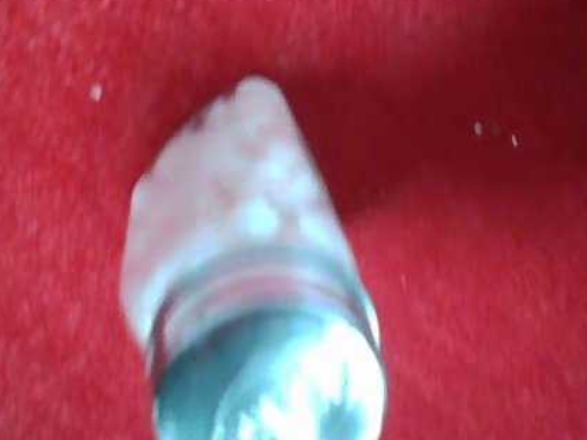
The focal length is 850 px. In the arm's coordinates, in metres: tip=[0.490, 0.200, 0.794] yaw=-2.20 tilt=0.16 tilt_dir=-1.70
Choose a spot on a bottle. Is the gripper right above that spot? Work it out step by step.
Bottle: pixel (251, 286)
Going straight down, the gripper lands at: (318, 372)
Offset right in the picture ≈ -0.009 m
Offset up in the picture ≈ 0.014 m
Picture right, in the arm's axes = (cos(yaw), sin(yaw)) = (cos(-2.20), sin(-2.20)) = (-0.589, -0.808)
Picture up, in the arm's axes = (-sin(yaw), cos(yaw)) = (0.808, -0.589)
Move = offset right * picture right + offset up * picture up = -0.009 * (-0.589, -0.808) + 0.014 * (0.808, -0.589) = (0.017, -0.001) m
Goal = tip + move = (0.490, 0.200) + (0.017, -0.001) = (0.507, 0.199) m
Distance to move = sqrt(0.017^2 + (-0.001)^2) = 0.017 m
Lined up (within 0.02 m)? 0.017 < 0.02, so yes
